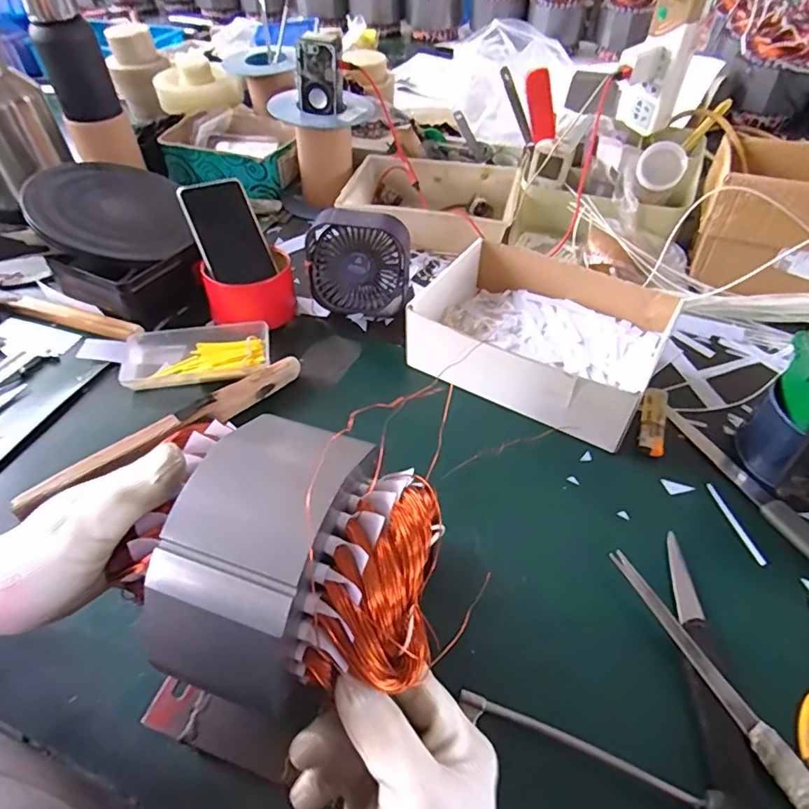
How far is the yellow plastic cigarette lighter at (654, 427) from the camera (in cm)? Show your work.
Opposite edges: (655, 388), (650, 457)
Real size: about 6.9 cm
Size in the image = sqrt((655 - 650)^2 + (457 - 388)^2) = 69 px
Focal length: about 530 px
Depth = focal length * real size / size in the image = 530 * 6.9 / 69 = 53.0 cm
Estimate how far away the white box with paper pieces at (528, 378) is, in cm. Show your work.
Opposite edges: (409, 304), (640, 399)
Real size: about 27.1 cm
Size in the image = sqrt((640 - 409)^2 + (399 - 304)^2) = 250 px
Depth = focal length * real size / size in the image = 530 * 27.1 / 250 = 57.5 cm
